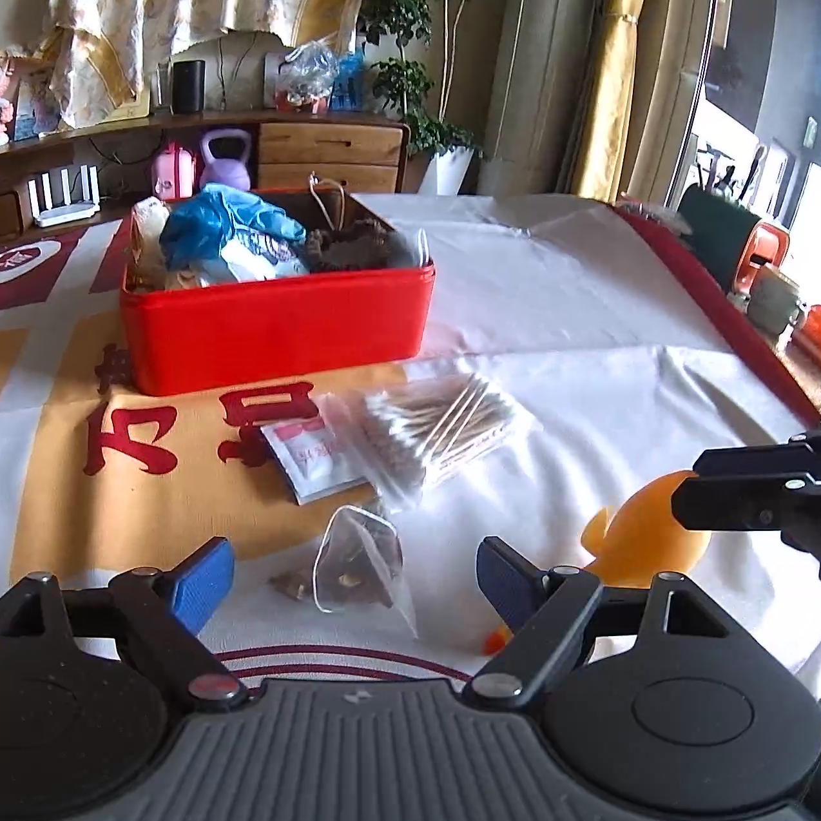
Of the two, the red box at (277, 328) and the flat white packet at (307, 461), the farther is the red box.
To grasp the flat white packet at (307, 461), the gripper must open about 3.0 centimetres.
